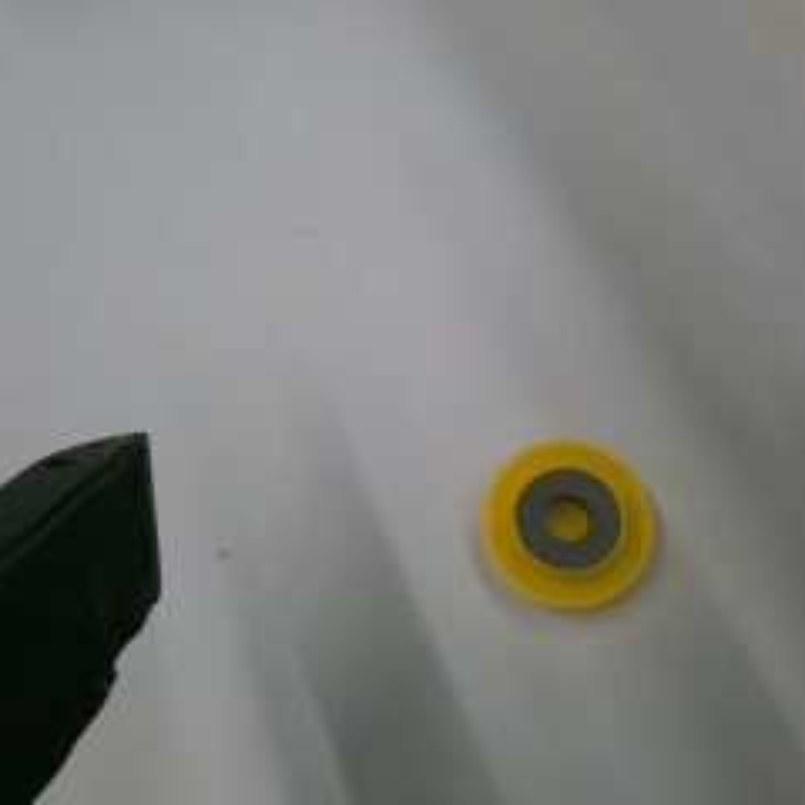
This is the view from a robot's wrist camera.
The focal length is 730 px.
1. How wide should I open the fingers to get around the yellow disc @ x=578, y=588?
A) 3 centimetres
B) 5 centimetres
A
